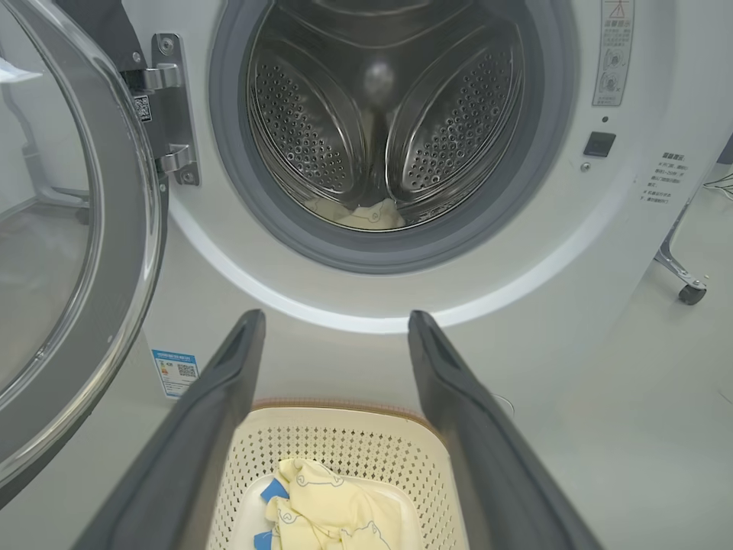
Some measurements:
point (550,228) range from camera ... 39.4 cm.
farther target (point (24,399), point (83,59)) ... Point (24,399).
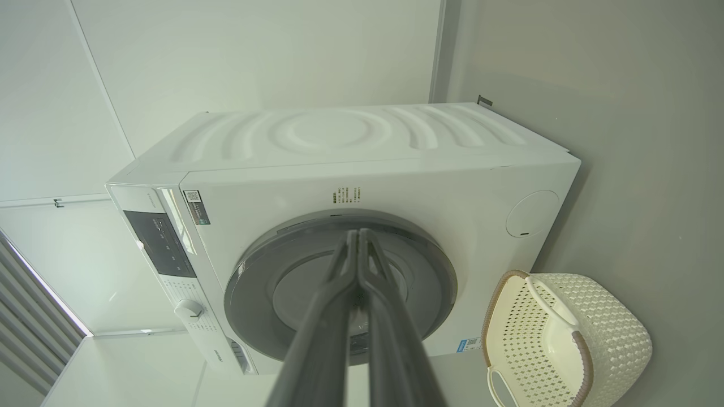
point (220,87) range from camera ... 82.2 cm.
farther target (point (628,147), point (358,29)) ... Point (358,29).
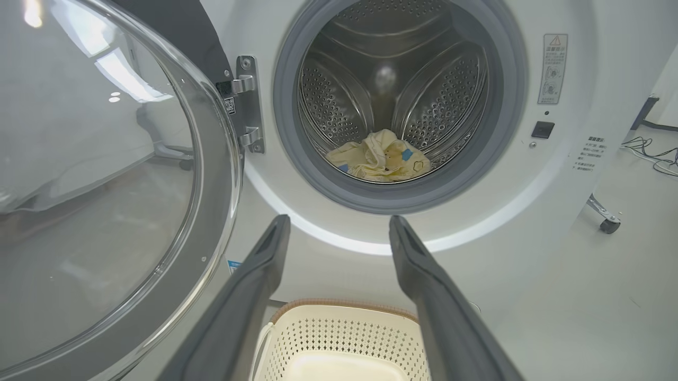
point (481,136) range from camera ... 35.7 cm.
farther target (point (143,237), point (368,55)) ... Point (368,55).
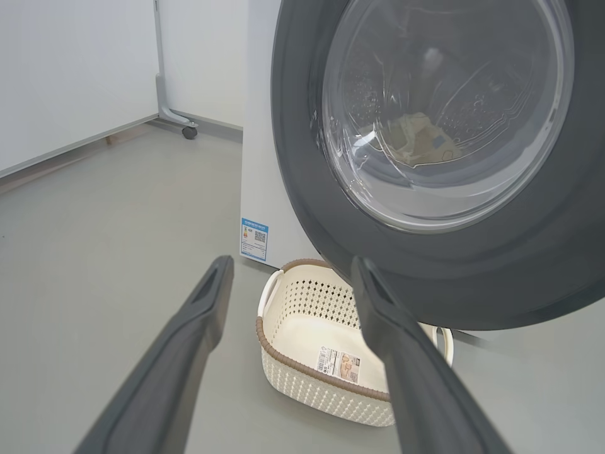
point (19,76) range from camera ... 79.1 cm.
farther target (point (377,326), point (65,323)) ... Point (65,323).
